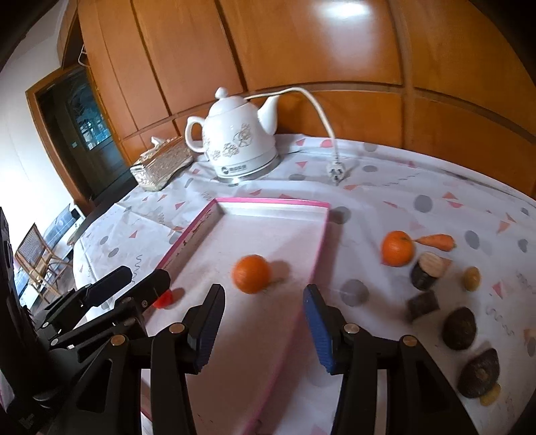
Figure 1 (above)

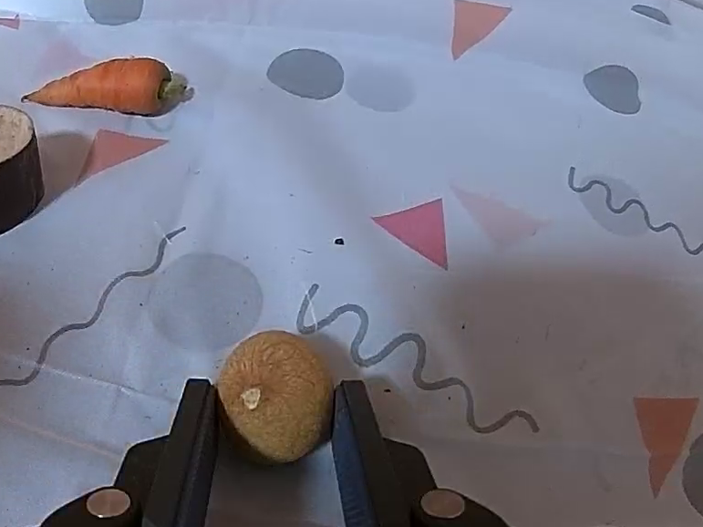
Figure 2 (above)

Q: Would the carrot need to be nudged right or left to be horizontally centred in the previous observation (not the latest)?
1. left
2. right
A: 1
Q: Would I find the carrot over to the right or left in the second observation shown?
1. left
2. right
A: 1
